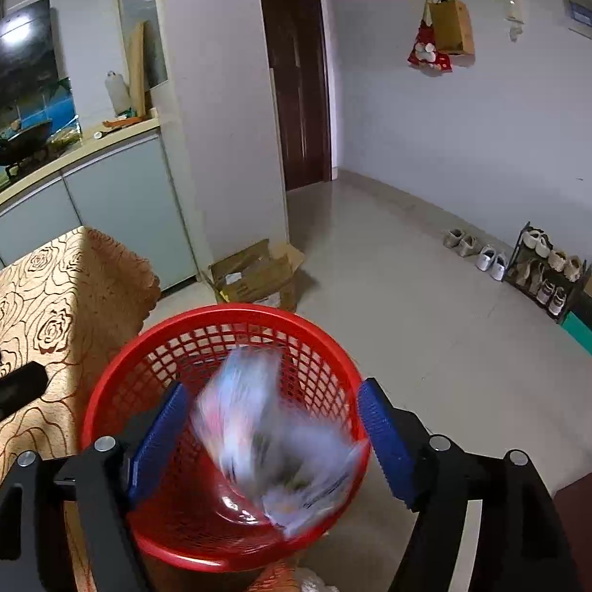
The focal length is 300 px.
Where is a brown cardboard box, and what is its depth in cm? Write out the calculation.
Location: (258, 274)
Edge pixels: (210, 267), (293, 277)
Size in the image = sqrt((293 - 210)**2 + (277 - 267)**2) = 84 px
Actual size ~ 29.3 cm
Depth = focal length * actual size / size in the image = 300 * 29.3 / 84 = 104.6 cm
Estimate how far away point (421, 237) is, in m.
1.49
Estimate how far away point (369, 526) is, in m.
0.59
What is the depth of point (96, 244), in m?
0.44
